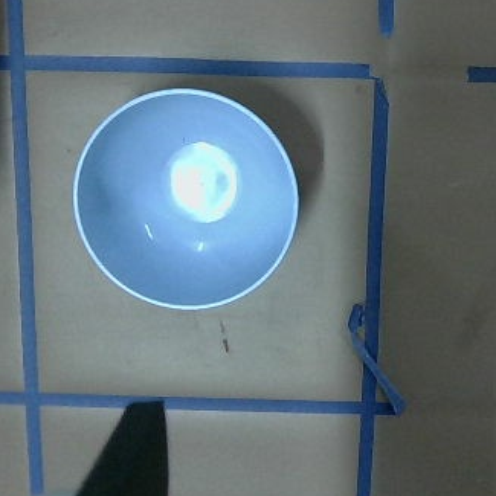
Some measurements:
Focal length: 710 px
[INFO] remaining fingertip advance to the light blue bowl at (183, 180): 32.0 centimeters
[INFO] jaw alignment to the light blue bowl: 11.3 centimeters to the left; 0.4 centimeters up
